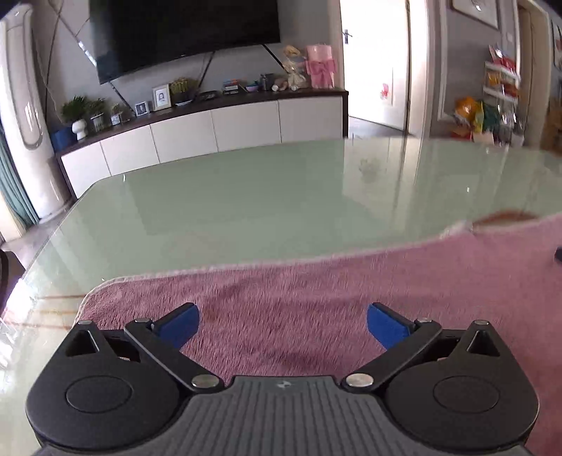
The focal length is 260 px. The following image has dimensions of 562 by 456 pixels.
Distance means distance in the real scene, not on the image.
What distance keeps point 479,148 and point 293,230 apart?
1.647 ft

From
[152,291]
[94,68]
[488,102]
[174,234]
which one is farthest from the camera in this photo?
[488,102]

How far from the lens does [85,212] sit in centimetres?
33.1

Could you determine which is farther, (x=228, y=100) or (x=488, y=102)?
(x=488, y=102)

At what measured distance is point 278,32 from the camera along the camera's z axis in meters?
1.196

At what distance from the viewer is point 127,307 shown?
182mm

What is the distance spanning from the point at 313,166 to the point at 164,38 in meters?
1.539

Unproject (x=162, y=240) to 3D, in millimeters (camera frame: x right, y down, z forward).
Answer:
(-127, -2, 256)

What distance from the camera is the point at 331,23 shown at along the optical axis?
4.055 ft

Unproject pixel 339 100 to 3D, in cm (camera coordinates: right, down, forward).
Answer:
(31.7, -80.0, 130.3)

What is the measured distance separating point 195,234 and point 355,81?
8.450 ft

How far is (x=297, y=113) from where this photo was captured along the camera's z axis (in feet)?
4.390

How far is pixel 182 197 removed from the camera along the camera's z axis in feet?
1.062

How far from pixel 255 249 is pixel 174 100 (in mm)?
1661

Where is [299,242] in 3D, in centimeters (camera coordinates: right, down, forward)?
(1.5, 0.0, 23.5)

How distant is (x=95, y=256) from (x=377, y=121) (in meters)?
2.554

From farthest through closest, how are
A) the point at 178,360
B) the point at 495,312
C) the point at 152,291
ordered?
the point at 152,291
the point at 495,312
the point at 178,360

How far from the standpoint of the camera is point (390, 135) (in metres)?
2.022

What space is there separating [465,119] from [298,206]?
6.894 feet

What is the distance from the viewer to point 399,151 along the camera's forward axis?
40.0cm

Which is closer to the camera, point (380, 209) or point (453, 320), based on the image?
point (453, 320)

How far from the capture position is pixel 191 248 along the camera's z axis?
0.792 feet

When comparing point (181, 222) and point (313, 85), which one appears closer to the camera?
point (181, 222)
